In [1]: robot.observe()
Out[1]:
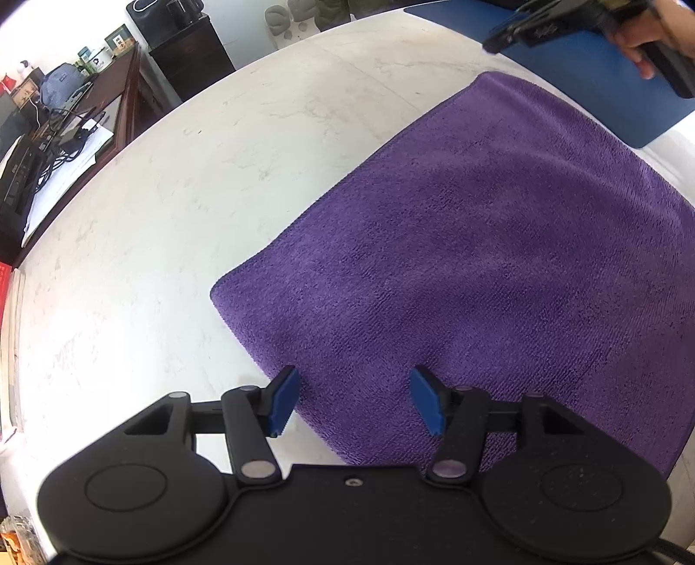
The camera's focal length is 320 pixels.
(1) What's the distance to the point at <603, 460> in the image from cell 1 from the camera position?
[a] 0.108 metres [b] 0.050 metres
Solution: [b]
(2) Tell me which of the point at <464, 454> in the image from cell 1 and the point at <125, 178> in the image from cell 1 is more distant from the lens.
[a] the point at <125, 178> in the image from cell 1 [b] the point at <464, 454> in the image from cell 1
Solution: [a]
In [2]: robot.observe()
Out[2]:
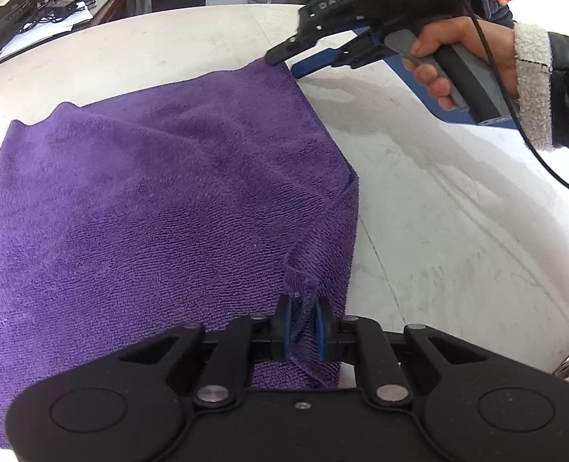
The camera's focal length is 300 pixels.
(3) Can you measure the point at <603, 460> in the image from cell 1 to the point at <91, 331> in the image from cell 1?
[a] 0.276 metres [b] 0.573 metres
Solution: [a]
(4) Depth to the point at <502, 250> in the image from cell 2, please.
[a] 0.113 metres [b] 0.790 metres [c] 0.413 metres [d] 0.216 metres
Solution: [d]
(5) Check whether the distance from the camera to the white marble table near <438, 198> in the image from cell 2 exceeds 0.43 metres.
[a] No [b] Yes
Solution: [a]
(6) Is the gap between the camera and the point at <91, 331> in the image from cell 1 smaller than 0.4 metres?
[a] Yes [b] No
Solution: [a]
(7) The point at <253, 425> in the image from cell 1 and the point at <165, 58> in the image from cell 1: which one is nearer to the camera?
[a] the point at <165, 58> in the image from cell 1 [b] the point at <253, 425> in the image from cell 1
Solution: [b]
